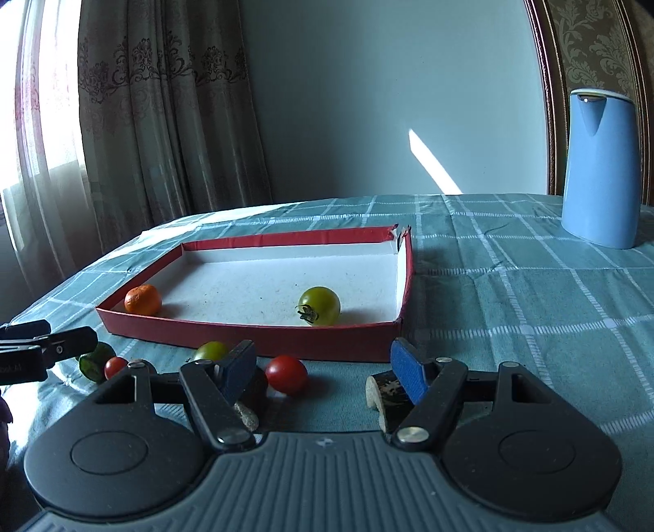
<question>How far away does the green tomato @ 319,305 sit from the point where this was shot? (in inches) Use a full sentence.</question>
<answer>The green tomato @ 319,305 appears at a camera distance of 9.3 in.</answer>
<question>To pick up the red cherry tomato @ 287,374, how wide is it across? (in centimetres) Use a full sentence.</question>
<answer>The width of the red cherry tomato @ 287,374 is 2.7 cm.</answer>
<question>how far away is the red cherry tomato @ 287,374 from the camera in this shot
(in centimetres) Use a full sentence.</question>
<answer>The estimated depth of the red cherry tomato @ 287,374 from the camera is 18.3 cm.</answer>
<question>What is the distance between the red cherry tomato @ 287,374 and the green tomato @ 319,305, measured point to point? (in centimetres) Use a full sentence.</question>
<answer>Going straight from the red cherry tomato @ 287,374 to the green tomato @ 319,305 covers 6.8 cm.</answer>
